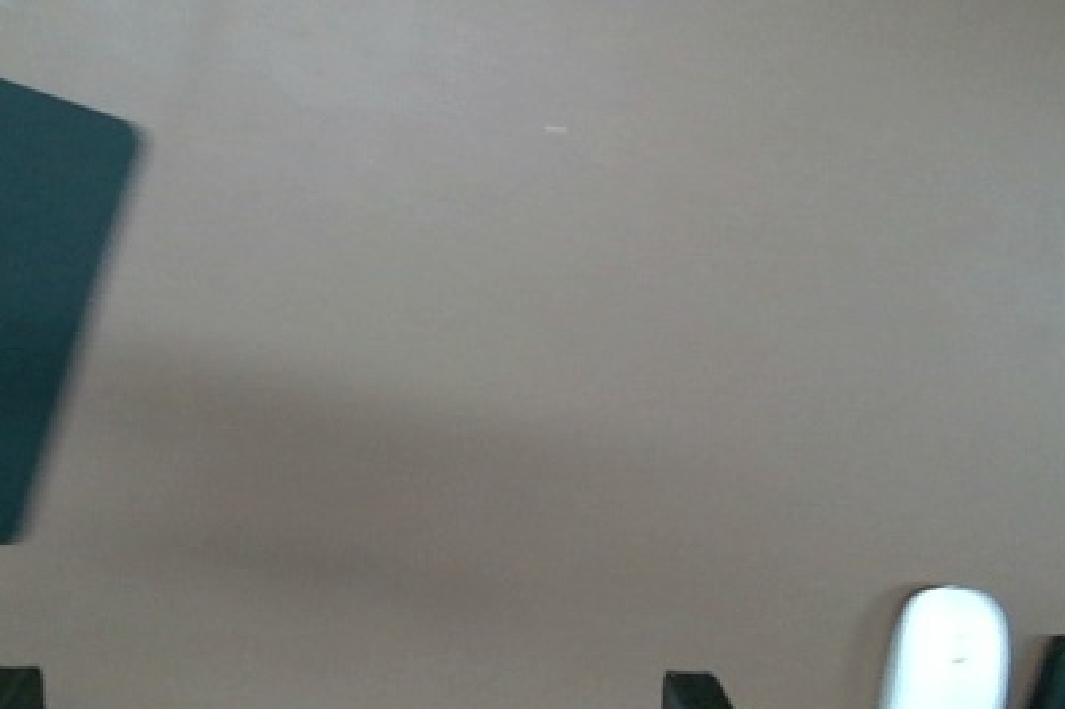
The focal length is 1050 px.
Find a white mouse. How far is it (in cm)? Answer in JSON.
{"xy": [947, 672], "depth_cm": 54.1}
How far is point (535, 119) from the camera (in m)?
0.50
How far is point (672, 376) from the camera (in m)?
0.52
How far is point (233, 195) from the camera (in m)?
0.48
